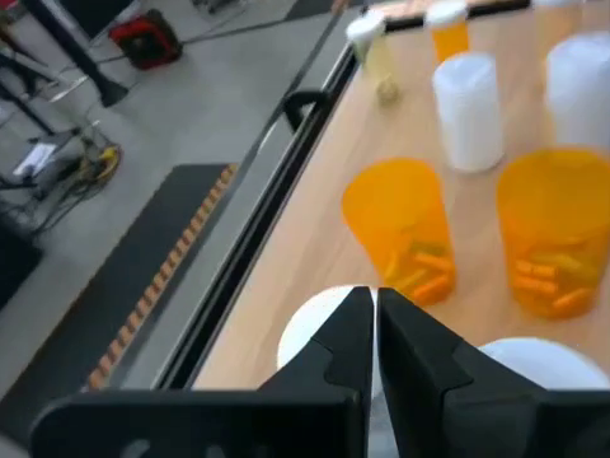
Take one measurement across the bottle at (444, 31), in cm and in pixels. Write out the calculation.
Actual size ≈ 2.3 cm
Edges: (429, 33), (466, 30)
Size in the image = √((466 − 429)² + (33 − 30)²) = 37 px
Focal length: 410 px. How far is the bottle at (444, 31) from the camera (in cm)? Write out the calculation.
Depth = focal length × actual size ÷ size in the image = 410 × 2.3 ÷ 37 = 25.5 cm
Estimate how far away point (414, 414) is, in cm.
7.0
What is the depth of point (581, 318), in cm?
17.6
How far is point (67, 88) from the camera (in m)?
3.610
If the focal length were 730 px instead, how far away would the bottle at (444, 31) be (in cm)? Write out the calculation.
Depth = focal length × actual size ÷ size in the image = 730 × 2.3 ÷ 37 = 45.4 cm
